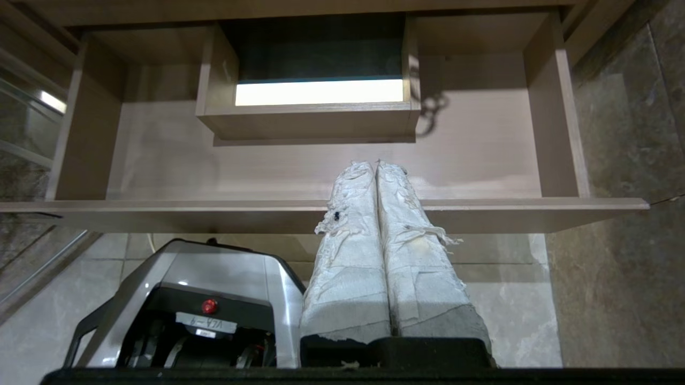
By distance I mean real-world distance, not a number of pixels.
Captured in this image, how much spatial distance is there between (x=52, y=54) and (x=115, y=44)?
0.129m

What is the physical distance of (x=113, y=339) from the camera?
68.6 cm

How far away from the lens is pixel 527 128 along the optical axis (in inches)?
28.35

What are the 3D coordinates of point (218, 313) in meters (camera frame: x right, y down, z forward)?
(-0.248, 0.237, 0.686)

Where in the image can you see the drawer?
(321,206)

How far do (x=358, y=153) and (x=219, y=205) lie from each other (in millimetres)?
322

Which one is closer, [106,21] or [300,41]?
[106,21]

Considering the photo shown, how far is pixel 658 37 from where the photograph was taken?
0.548 metres

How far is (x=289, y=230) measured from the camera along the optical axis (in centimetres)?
64.5

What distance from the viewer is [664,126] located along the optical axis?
21.27 inches

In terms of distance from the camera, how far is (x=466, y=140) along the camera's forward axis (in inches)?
28.55

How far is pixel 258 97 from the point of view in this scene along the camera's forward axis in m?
0.812

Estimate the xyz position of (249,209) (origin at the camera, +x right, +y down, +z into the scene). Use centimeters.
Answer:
(-13.9, 2.4, 51.4)

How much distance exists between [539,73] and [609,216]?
326 millimetres

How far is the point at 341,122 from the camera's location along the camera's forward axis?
0.673m

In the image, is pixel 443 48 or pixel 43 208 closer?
pixel 43 208

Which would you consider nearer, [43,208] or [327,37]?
[43,208]

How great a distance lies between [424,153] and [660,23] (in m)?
0.421
